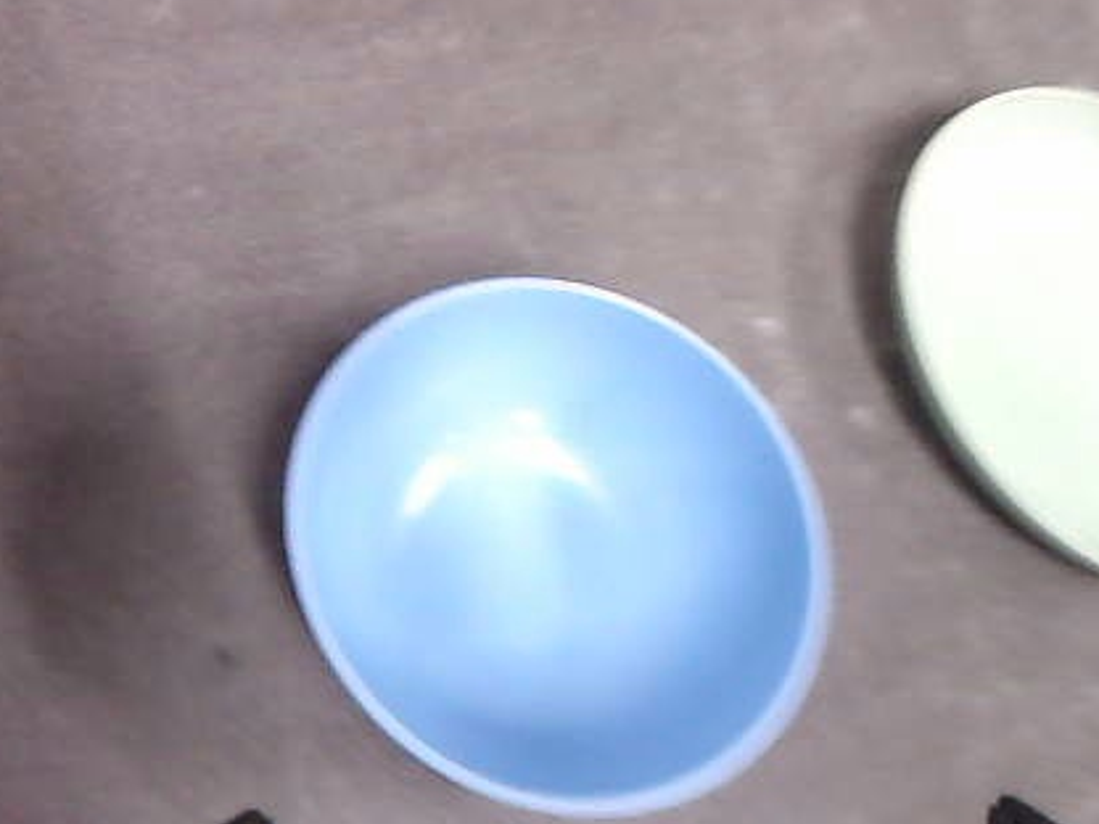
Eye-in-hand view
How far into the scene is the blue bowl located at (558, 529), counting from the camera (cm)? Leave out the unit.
34.0
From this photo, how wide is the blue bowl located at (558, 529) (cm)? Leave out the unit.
13.9
